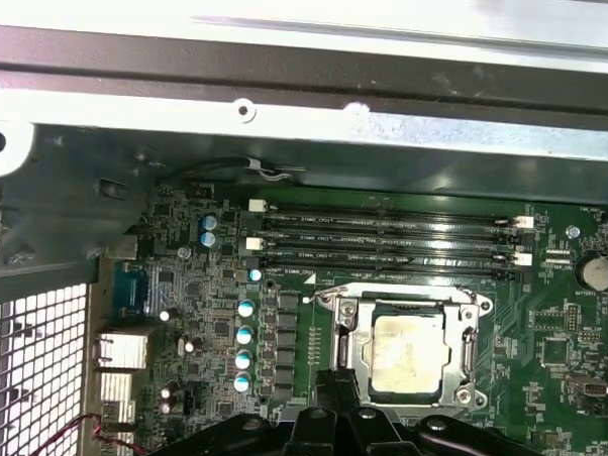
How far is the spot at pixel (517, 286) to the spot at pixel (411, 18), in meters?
0.182 m.
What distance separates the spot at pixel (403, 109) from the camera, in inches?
3.3 in.
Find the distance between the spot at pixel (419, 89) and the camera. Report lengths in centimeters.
8.2 cm.
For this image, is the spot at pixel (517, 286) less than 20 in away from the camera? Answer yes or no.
Yes.
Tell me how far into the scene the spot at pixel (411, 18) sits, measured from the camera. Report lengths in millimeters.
258 mm.
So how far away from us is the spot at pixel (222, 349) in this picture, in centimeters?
23.0 cm.
